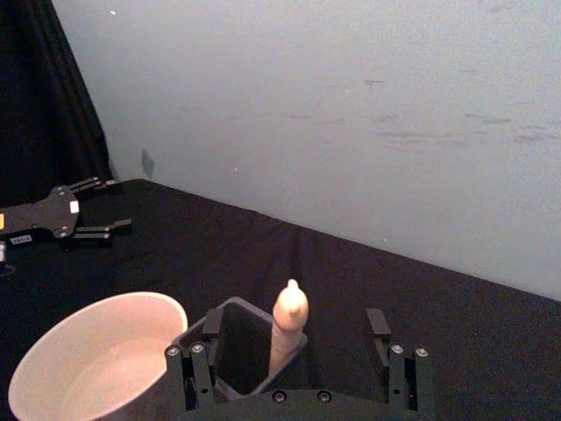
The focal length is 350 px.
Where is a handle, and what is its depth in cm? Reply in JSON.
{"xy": [290, 317], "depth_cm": 16.6}
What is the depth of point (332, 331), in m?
0.36
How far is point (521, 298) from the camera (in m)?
0.36
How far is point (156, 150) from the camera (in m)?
0.80
